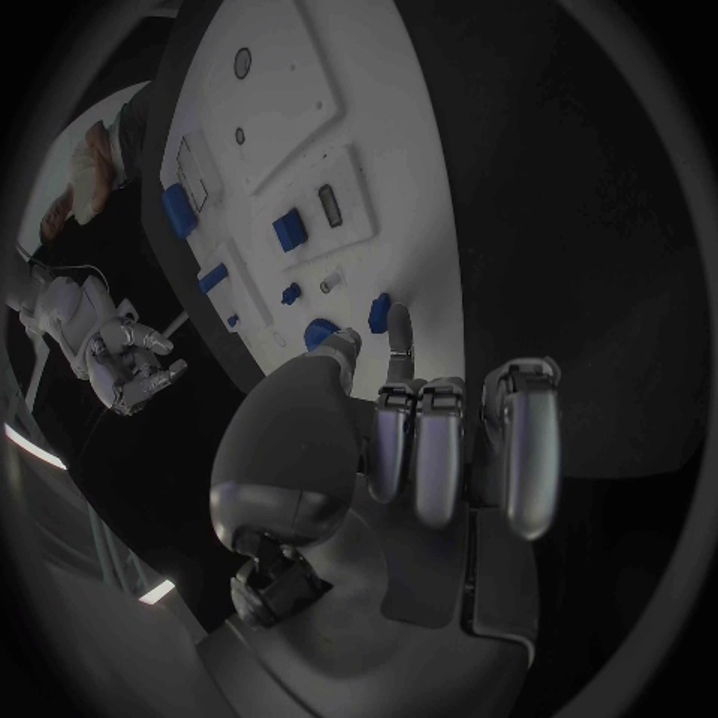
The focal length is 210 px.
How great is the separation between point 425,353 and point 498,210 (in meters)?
0.109

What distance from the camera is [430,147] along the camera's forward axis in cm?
8.5

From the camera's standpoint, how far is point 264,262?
198mm

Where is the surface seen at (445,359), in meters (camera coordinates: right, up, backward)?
(0.072, 0.001, -0.169)

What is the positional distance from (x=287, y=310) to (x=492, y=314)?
0.693ft

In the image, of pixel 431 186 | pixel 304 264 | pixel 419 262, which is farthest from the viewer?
pixel 304 264

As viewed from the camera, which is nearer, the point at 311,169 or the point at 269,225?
the point at 311,169

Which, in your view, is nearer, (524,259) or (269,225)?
(524,259)

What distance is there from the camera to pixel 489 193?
89mm

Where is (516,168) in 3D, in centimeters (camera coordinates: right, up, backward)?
(8.4, 8.4, -7.3)

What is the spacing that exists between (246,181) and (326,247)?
94 mm

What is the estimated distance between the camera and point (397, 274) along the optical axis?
14.4 cm

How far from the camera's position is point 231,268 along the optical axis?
213mm

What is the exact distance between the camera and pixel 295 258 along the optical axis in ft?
0.548

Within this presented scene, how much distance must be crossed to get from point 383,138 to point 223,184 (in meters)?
0.177

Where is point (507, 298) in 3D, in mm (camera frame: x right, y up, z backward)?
(102, 35, -119)

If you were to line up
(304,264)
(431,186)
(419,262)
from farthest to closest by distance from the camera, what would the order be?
(304,264) > (419,262) > (431,186)

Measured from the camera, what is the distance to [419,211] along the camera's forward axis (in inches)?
4.34

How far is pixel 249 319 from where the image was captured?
0.868 ft

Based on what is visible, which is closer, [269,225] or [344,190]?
[344,190]

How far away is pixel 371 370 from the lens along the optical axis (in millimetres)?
222

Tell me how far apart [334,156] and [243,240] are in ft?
0.492

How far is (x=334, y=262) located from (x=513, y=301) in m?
0.141
